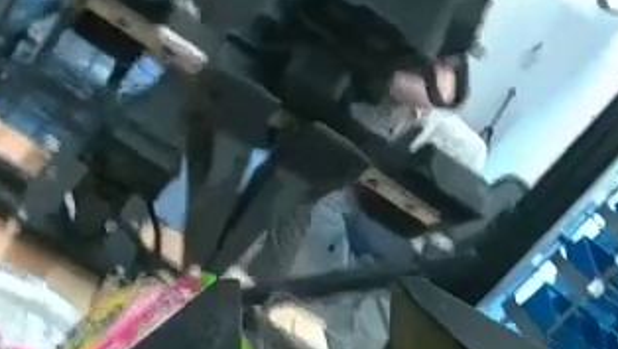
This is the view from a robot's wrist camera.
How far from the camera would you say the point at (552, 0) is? 13.4 ft.
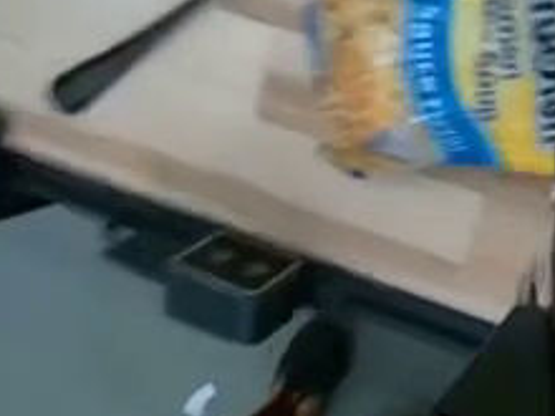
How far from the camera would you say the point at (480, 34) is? 0.9 ft.
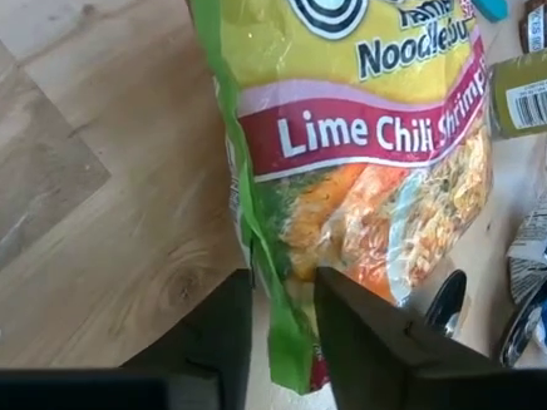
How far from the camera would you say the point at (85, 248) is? 0.3 ft.
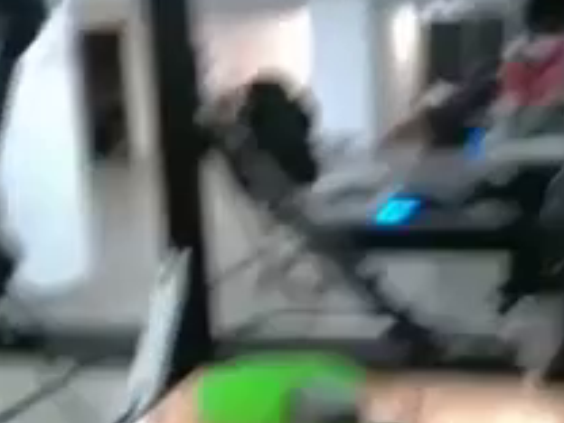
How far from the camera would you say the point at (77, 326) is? 3.1 ft.
